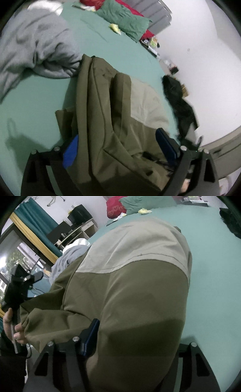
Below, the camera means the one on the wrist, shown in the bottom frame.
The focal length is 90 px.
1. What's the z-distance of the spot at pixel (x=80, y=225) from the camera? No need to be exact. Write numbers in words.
one hundred twenty-four centimetres
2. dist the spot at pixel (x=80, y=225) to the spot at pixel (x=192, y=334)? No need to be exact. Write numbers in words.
two hundred four centimetres
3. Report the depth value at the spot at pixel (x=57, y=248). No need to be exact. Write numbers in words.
one hundred eighteen centimetres
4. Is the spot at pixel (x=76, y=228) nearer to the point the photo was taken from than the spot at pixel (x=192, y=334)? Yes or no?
no
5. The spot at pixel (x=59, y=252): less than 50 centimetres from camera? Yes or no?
no
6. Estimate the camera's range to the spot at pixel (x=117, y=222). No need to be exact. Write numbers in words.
seventy-six centimetres
